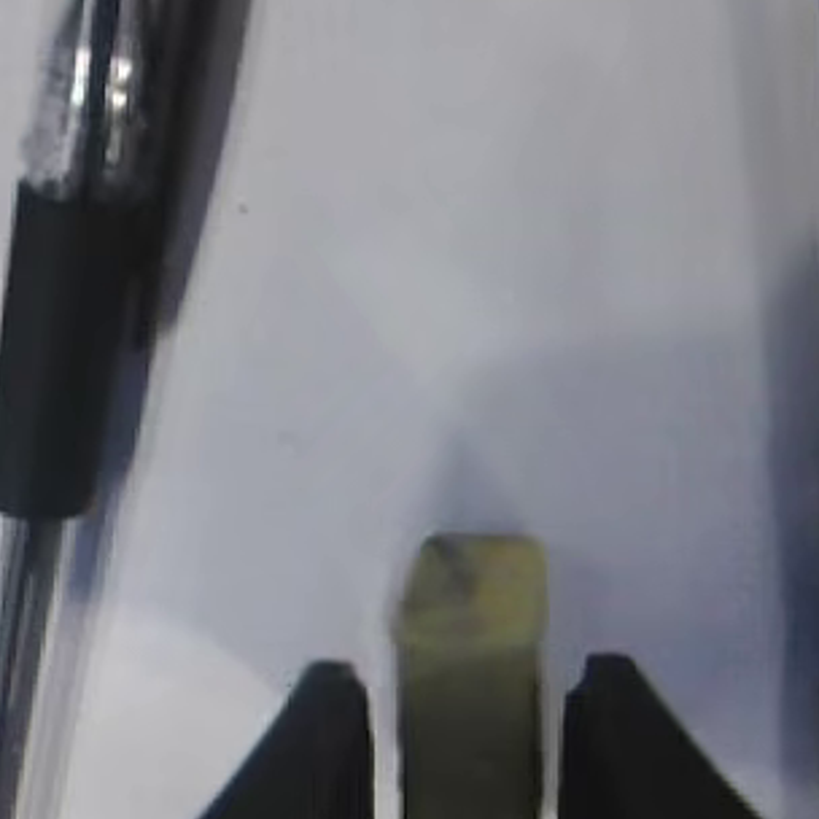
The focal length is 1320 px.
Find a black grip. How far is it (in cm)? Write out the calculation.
Pixel: (71, 254)
Edges: (37, 517), (81, 202)
Span in pixels = √((81 − 37)² + (517 − 202)²) = 318 px
Actual span ≈ 2.9 cm
Distance from the camera = focal length × actual span ÷ span in pixels = 1320 × 2.9 ÷ 318 = 12.0 cm
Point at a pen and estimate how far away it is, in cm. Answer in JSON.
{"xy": [95, 173], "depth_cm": 11.2}
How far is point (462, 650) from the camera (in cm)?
10.8
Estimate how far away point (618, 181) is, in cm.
11.5
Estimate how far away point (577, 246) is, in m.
0.117
